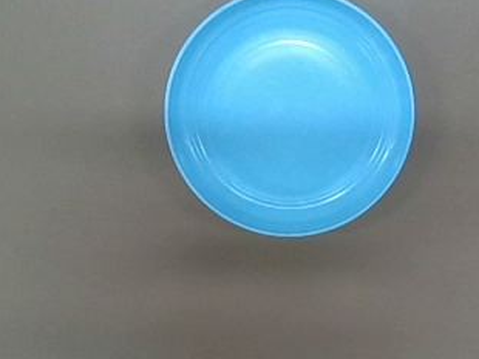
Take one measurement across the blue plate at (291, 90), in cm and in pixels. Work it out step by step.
True span ≈ 19.6 cm
Edges: (166, 112), (413, 112)
Span in pixels = 413 - 166 = 247 px
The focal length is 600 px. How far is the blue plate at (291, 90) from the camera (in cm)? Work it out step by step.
Distance = focal length × true span / span in pixels = 600 × 19.6 / 247 = 47.6 cm
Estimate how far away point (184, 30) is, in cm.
47.5
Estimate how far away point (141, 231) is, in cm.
52.8
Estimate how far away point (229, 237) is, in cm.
53.0
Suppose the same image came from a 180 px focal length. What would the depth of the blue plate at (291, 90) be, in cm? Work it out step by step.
Distance = focal length × true span / span in pixels = 180 × 19.6 / 247 = 14.3 cm
